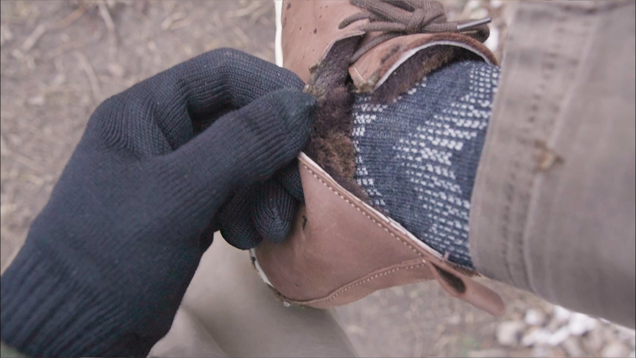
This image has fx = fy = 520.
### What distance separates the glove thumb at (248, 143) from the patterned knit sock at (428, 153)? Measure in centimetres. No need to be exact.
9

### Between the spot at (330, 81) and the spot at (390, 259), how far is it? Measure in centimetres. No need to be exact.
10

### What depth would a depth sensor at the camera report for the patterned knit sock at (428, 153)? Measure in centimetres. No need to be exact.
25

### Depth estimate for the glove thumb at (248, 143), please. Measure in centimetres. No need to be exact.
25

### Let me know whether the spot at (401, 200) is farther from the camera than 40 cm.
no

